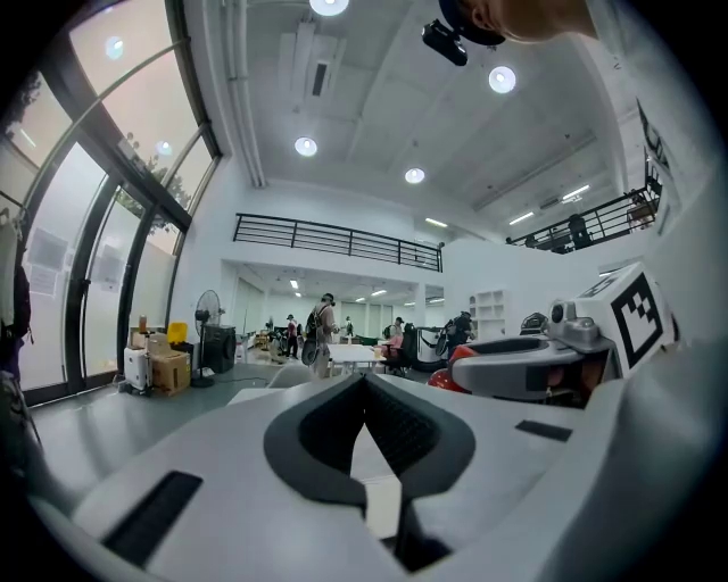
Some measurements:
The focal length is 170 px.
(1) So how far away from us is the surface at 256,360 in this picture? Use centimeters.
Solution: 432.1 cm or so.
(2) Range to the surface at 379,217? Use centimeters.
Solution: Maybe 514.8 cm.
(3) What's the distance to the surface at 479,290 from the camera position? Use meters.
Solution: The depth is 3.779 m.
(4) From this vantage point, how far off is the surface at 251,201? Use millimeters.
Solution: The camera is 3985 mm from the surface at 251,201.
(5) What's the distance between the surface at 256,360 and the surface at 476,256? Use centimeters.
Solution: Approximately 674.2 cm.
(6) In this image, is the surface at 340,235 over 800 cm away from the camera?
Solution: No
